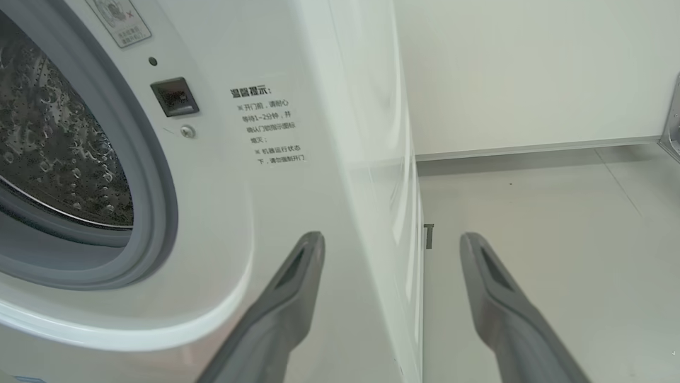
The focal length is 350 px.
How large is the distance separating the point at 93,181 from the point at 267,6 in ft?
1.726

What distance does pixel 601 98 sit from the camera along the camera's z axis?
0.679 metres

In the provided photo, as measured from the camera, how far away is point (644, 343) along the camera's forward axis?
432 mm

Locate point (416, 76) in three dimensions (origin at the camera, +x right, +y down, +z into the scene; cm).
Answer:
(16.1, -24.0, 73.2)

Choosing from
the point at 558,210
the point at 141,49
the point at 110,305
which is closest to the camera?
the point at 141,49

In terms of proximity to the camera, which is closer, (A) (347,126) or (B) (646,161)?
(A) (347,126)

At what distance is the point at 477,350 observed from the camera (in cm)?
48.4

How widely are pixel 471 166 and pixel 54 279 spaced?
0.832m

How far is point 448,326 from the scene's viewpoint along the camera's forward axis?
0.532m

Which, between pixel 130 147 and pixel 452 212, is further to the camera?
pixel 452 212

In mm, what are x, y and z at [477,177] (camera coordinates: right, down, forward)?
(342, -35, 843)

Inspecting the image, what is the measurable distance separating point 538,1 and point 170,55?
2.173 ft

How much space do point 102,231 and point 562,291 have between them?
65.1 centimetres

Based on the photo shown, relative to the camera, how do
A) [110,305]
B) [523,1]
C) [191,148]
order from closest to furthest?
1. [191,148]
2. [110,305]
3. [523,1]

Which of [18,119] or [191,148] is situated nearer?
[191,148]

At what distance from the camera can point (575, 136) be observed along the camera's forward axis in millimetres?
739

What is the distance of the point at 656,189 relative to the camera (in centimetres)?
66.5

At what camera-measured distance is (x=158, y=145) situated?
0.763ft

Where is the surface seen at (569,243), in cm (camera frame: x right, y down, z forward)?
(43.1, 9.7, 60.9)

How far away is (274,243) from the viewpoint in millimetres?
237

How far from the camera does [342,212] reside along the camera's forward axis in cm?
21.2

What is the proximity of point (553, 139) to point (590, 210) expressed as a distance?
0.184 meters

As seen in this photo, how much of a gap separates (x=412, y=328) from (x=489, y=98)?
543 millimetres
